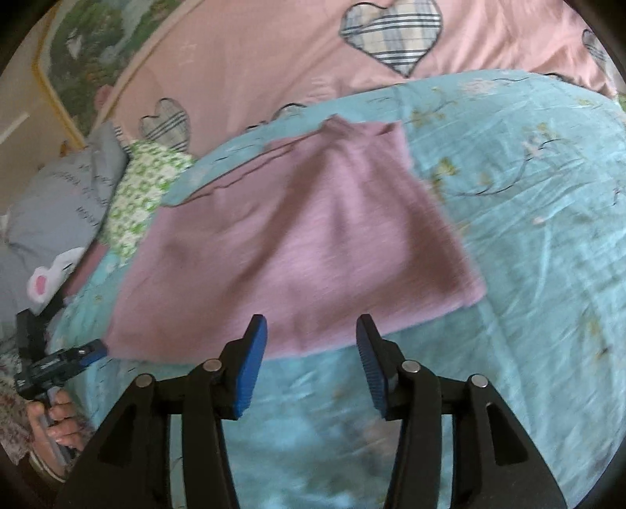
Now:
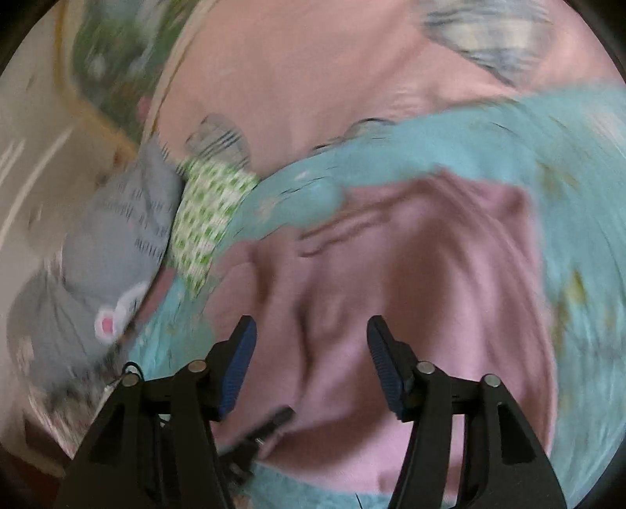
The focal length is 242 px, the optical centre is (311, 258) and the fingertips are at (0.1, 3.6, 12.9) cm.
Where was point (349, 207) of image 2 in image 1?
[266, 151]
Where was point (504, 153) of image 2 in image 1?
[389, 113]
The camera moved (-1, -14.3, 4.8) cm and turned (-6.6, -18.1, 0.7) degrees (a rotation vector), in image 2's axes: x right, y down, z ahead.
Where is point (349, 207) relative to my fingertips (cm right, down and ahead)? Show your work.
Match in image 1: (266, 151)
Lens distortion: too large to triangulate
Estimated depth ≈ 27.8 cm
Right of the camera ≈ 4.5 cm
Down from the camera ≈ -6.0 cm
From the fingertips = (right, down, depth) - fingertips = (4.5, -6.0, 27.8) - (0.1, 3.6, 12.9) = (4.4, -9.6, 14.9) cm
Between the fingers? no
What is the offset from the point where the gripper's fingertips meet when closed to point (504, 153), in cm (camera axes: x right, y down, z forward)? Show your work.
Match in image 1: (389, 113)
Lens distortion: too large to triangulate
Estimated depth ≈ 17.9 cm
Right of the camera ≈ 20.8 cm
Down from the camera ≈ -11.3 cm
From the fingertips = (right, down, depth) - fingertips = (20.8, -11.3, 17.9) - (0.1, 3.6, 12.9) = (20.7, -14.9, 5.0) cm
Between the fingers? no
